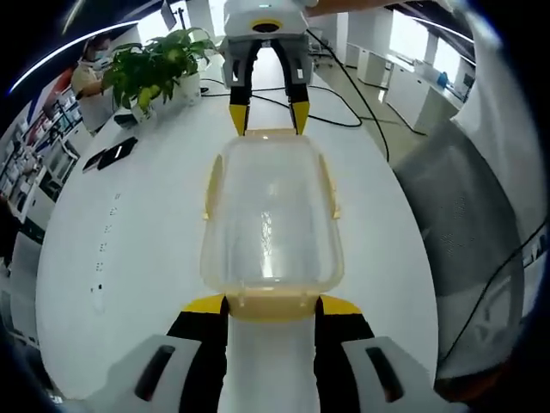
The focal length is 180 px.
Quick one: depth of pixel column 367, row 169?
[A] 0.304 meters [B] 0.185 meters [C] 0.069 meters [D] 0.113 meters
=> [A]
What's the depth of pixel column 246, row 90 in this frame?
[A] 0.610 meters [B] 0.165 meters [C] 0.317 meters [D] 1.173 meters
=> [B]
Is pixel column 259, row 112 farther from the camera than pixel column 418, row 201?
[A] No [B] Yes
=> [B]
